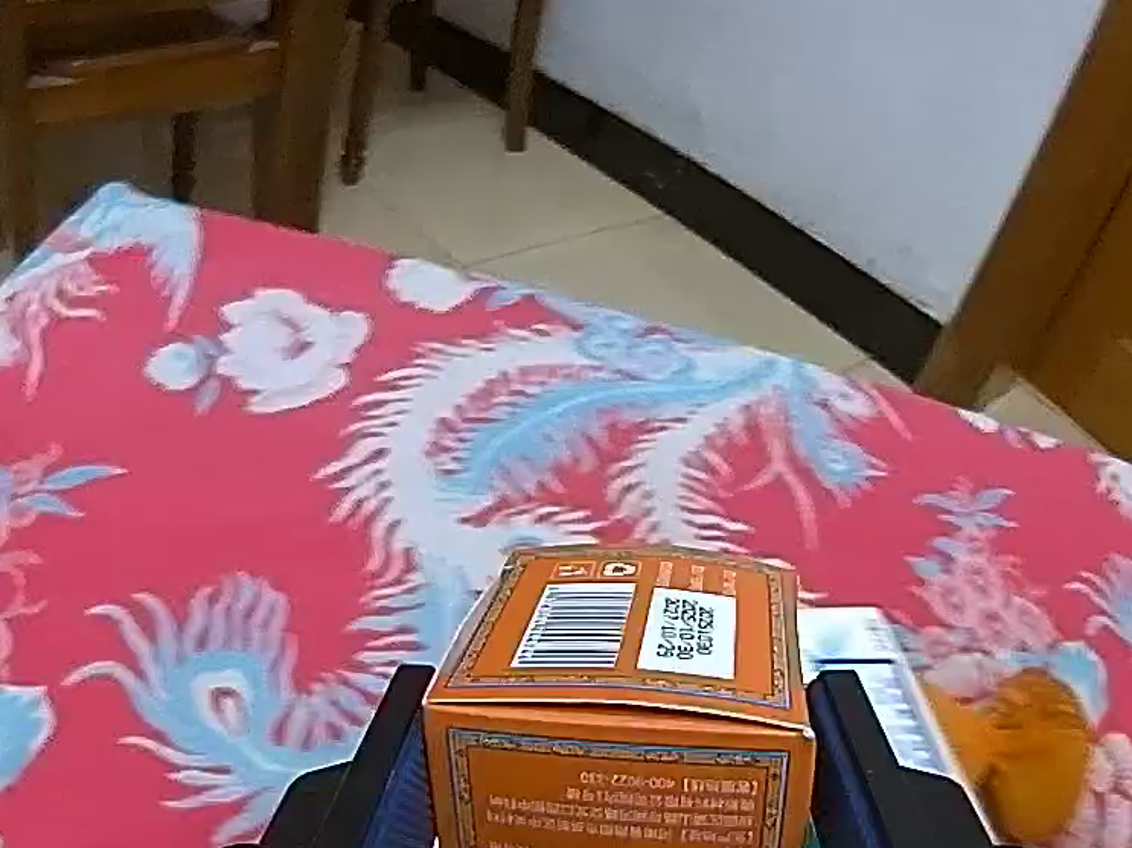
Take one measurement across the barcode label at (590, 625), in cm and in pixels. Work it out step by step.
Real size: about 1.3 cm
Endpoints: (528, 624), (627, 626)
Apparent size = sqrt((627 - 528)^2 + (626 - 624)^2) = 99 px
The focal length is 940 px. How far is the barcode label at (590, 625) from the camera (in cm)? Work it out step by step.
Distance = focal length * real size / apparent size = 940 * 1.3 / 99 = 12.3 cm
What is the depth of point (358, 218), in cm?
148.8
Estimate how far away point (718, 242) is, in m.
1.714
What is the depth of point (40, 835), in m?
0.180
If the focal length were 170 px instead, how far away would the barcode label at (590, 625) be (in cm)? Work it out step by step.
Distance = focal length * real size / apparent size = 170 * 1.3 / 99 = 2.2 cm
